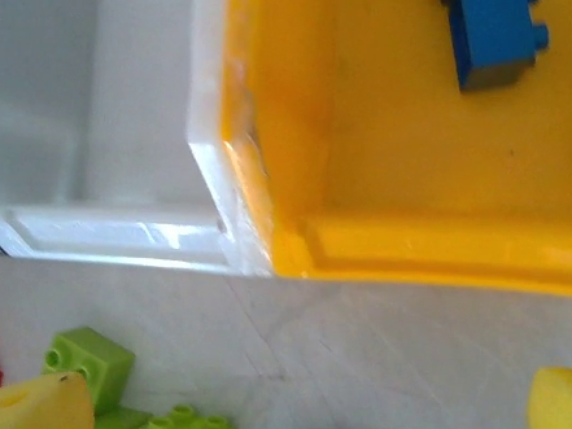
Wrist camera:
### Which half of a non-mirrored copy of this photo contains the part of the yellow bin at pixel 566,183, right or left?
right

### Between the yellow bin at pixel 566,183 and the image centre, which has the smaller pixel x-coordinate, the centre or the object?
the centre

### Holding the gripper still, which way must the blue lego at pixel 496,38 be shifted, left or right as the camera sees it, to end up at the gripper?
left

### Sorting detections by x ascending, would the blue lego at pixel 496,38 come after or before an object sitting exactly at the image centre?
after

